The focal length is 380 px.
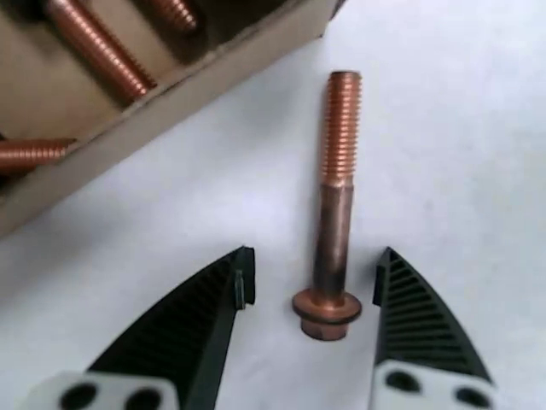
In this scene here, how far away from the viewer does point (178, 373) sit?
81 millimetres

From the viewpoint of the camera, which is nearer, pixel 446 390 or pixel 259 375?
pixel 446 390

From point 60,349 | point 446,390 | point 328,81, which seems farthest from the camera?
point 60,349

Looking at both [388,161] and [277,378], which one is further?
[277,378]

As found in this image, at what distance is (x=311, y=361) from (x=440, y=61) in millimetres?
113

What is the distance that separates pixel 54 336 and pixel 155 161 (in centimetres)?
7.9

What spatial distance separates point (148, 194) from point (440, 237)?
10.2cm

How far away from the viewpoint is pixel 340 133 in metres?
0.120

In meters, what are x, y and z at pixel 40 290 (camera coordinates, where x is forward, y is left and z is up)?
(0.143, 0.086, -0.032)

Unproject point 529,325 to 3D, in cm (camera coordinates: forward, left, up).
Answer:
(13.6, -9.0, -4.2)

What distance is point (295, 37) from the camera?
107mm

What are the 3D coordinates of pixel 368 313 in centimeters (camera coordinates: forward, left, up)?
(14.1, -3.5, -4.0)

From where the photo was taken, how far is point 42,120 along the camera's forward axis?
13.0 cm

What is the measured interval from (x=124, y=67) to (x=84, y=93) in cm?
2.0

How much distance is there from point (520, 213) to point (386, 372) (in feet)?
0.280

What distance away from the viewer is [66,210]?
13.8 cm

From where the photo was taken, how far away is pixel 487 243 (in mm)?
131

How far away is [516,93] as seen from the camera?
117mm

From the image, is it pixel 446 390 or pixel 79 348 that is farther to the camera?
pixel 79 348

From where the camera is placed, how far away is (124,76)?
0.118m

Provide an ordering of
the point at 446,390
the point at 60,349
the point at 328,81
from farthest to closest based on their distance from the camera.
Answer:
the point at 60,349 > the point at 328,81 > the point at 446,390

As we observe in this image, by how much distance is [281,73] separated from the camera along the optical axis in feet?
0.401

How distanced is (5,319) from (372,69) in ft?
0.519
